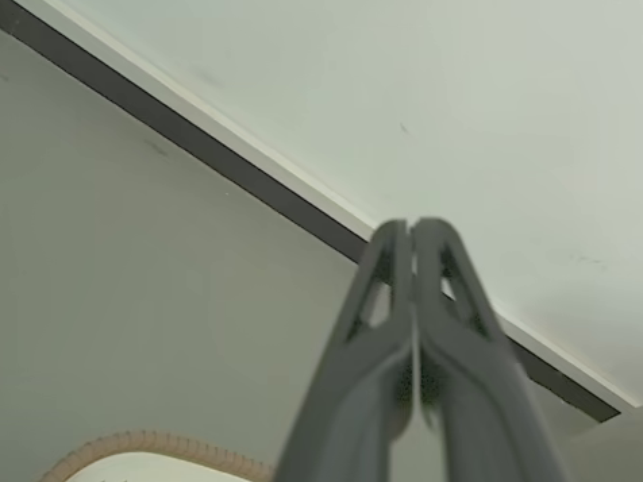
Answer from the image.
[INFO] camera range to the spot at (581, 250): 0.74 meters
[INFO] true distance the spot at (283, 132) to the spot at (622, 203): 0.37 meters
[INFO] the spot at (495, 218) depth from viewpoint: 0.73 meters
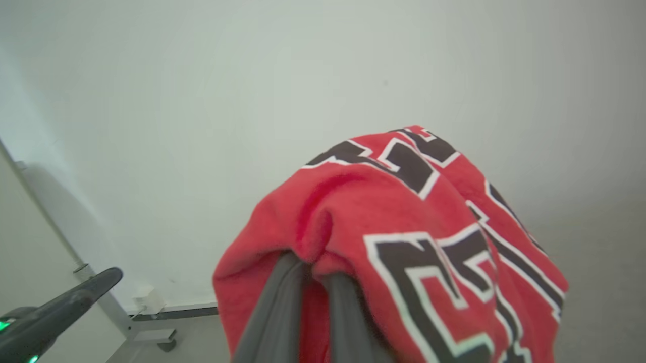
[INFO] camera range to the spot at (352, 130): 0.55 meters
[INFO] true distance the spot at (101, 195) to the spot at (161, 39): 0.52 meters
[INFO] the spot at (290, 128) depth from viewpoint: 0.57 meters
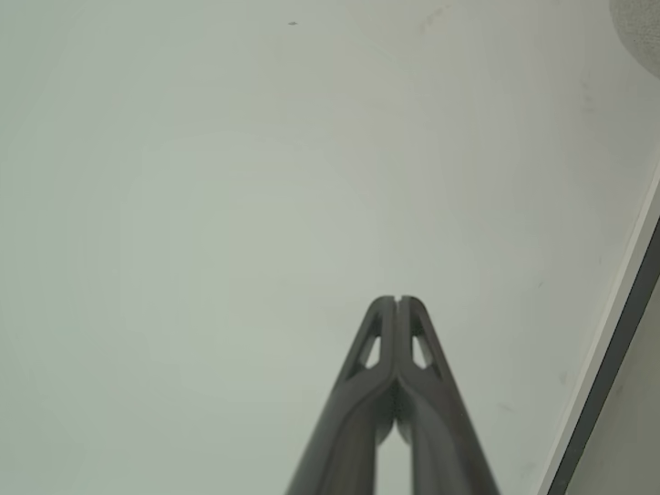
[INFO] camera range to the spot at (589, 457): 0.76 meters
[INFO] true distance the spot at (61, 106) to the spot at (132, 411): 0.51 meters
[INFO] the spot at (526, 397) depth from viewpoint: 0.73 meters
